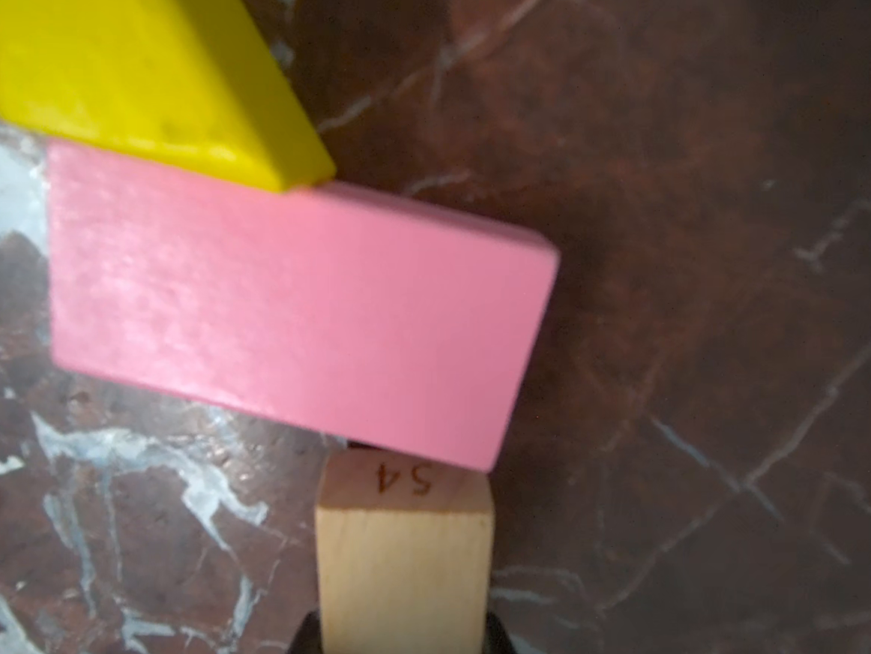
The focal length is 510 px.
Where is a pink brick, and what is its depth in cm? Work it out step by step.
Position in the image: (293, 319)
Edges: (49, 239), (529, 356)
Span in the image = √((529 − 49)² + (356 − 239)²) = 494 px
True span ≈ 6.1 cm
Distance = focal length × true span ÷ span in the image = 510 × 6.1 ÷ 494 = 6.3 cm
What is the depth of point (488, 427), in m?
0.067
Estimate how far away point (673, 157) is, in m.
0.070
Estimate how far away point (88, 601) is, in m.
0.101
